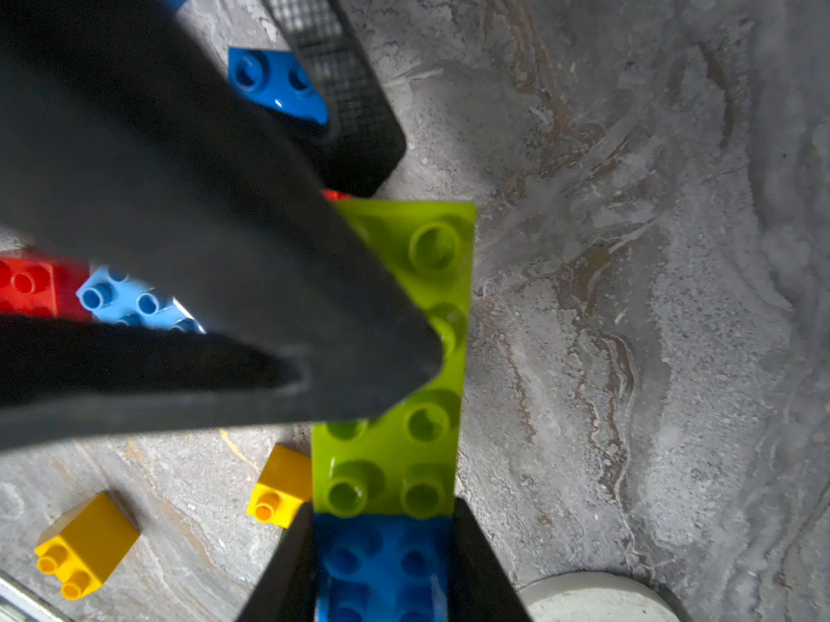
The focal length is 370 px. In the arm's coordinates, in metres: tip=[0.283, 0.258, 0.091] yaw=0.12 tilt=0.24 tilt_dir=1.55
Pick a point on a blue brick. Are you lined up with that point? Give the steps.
Blue brick: at (380, 584)
Spot straight below the gripper: (385, 524)
Error right in the picture ≈ -0.002 m
Error up in the picture ≈ -0.005 m
Picture right, in the arm's axes = (cos(yaw), sin(yaw)) = (cos(0.12), sin(0.12)) = (0.993, 0.120)
Picture up, in the arm's axes = (-sin(yaw), cos(yaw)) = (-0.120, 0.993)
Move = error right · picture right + error up · picture up = -0.002 · (0.993, 0.120) + (-0.005) · (-0.120, 0.993) = (-0.001, -0.005) m
Target = tip + move = (0.283, 0.258) + (-0.001, -0.005) = (0.282, 0.253) m
Length of the move = √((-0.001)² + (-0.005)²) = 0.005 m
Lined up (within 0.02 m)? 0.005 < 0.02, so yes
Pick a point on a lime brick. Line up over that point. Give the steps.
Lime brick: at (434, 248)
Spot straight below the gripper: (385, 524)
Error right in the picture ≈ 0.008 m
Error up in the picture ≈ 0.067 m
Picture right, in the arm's axes = (cos(yaw), sin(yaw)) = (cos(0.12), sin(0.12)) = (0.993, 0.120)
Picture up, in the arm's axes = (-sin(yaw), cos(yaw)) = (-0.120, 0.993)
Move = error right · picture right + error up · picture up = 0.008 · (0.993, 0.120) + 0.067 · (-0.120, 0.993) = (0.000, 0.067) m
Target = tip + move = (0.283, 0.258) + (0.000, 0.067) = (0.283, 0.325) m
Length of the move = √(0.000² + 0.067²) = 0.067 m
Lined up already (within 0.02 m)? 0.067 ≥ 0.02, so no
